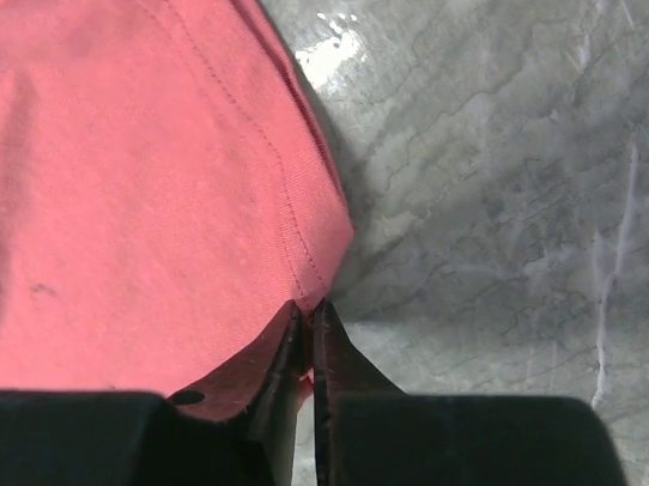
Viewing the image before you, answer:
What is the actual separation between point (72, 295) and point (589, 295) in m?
0.186

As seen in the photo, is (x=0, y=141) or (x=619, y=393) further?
(x=0, y=141)

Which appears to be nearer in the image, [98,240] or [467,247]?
[467,247]

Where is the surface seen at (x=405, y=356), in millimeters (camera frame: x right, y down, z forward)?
(26, 36, 149)

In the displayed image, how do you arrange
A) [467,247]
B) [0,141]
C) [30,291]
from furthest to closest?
1. [30,291]
2. [0,141]
3. [467,247]

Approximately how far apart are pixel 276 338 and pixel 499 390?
0.253 feet

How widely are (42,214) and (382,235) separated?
0.131m

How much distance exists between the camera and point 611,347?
0.125 metres

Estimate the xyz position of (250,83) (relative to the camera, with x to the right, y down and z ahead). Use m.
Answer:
(-0.020, -0.042, 0.126)

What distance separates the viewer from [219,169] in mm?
142

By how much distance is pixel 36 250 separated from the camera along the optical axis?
187 mm

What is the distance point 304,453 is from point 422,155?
0.130 metres

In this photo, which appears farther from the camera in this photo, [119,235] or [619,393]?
[119,235]

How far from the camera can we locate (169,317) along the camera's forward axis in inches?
7.02

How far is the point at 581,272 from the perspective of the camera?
119 millimetres

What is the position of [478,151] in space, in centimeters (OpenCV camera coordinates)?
(3.8, -2.2, 11.6)

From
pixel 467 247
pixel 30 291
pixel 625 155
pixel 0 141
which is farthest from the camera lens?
pixel 30 291

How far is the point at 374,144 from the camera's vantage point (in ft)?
0.406

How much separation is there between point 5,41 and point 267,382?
13.7 centimetres

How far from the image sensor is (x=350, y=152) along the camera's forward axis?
12.7cm

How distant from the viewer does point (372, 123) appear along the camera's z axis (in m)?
0.122

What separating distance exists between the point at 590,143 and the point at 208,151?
0.331 feet

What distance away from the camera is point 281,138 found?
12.9 centimetres
